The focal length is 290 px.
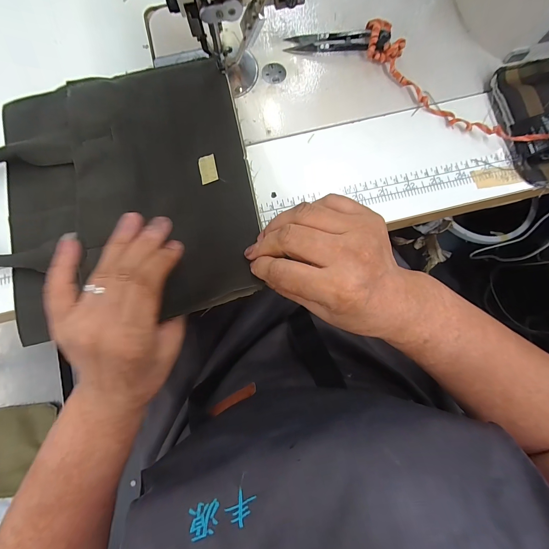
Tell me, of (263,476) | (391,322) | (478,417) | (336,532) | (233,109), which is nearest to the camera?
(336,532)

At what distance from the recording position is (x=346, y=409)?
245 millimetres

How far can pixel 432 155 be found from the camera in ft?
0.895

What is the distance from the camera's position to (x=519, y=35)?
26.3cm

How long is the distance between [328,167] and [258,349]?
0.261m

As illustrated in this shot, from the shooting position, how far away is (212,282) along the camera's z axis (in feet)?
0.746

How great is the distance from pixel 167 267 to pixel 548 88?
0.379 meters

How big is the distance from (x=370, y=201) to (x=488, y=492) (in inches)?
8.60

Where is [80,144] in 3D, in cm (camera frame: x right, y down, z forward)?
(-18.1, -12.2, 26.9)

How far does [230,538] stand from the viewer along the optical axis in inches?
6.36

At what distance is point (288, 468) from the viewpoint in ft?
0.608

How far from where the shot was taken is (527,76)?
10.86 inches

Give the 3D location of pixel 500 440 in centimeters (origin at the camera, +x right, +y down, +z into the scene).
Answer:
(15.2, 11.1, 19.7)

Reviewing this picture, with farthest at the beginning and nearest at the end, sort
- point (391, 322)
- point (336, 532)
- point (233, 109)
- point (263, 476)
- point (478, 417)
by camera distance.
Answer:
1. point (233, 109)
2. point (478, 417)
3. point (391, 322)
4. point (263, 476)
5. point (336, 532)

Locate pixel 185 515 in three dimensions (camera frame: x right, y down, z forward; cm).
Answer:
(-5.2, 14.0, 17.3)

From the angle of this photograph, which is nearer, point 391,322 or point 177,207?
point 391,322

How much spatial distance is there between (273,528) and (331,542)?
0.103 feet

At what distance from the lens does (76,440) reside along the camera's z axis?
8.73 inches

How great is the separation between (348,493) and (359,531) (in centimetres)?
1.7

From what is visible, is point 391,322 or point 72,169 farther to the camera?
point 72,169

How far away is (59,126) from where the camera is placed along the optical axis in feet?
0.892

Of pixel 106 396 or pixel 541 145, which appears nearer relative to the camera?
pixel 106 396

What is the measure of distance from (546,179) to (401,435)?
0.265 metres
